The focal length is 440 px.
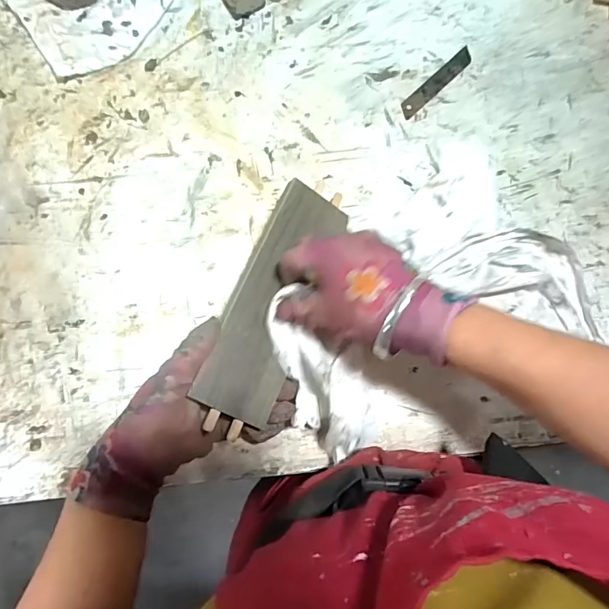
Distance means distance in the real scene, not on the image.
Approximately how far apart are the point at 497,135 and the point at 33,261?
18.26 inches

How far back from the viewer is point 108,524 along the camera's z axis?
290mm

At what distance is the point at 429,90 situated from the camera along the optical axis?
0.444 meters

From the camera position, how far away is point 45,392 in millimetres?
383

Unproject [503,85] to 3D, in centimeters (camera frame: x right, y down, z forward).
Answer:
(20.5, -22.6, 45.0)

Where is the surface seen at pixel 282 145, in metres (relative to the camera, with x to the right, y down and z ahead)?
(-0.022, -0.155, 0.428)

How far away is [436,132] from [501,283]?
0.167 meters

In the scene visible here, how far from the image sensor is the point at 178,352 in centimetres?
31.8

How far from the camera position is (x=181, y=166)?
16.53 inches

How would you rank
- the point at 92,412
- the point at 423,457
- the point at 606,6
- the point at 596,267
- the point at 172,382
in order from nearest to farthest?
the point at 172,382 < the point at 423,457 < the point at 92,412 < the point at 596,267 < the point at 606,6

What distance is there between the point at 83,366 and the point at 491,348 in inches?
13.20

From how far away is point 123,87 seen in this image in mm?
429

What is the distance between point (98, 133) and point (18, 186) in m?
0.089

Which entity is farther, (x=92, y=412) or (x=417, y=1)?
(x=417, y=1)

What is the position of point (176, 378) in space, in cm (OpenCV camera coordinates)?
(-9.1, 5.3, 31.0)

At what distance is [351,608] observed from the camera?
183mm

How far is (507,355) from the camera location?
25.5 centimetres

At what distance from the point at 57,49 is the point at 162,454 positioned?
39.6cm

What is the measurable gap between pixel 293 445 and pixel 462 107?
37.0 centimetres

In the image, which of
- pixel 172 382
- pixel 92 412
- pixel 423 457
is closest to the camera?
pixel 172 382

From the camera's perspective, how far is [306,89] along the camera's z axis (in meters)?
0.438

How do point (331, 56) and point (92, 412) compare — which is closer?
point (92, 412)
